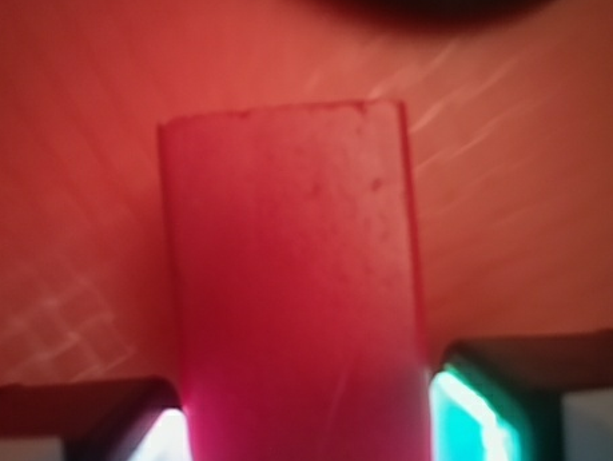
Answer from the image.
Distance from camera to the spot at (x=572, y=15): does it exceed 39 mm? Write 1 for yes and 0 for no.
1
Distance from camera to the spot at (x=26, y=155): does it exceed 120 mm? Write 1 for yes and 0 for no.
0
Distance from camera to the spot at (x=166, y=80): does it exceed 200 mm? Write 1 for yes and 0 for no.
0
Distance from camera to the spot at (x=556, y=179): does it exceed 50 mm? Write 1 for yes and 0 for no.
1
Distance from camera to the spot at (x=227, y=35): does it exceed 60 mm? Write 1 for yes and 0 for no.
1
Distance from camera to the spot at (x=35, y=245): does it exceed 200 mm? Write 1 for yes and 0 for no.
0
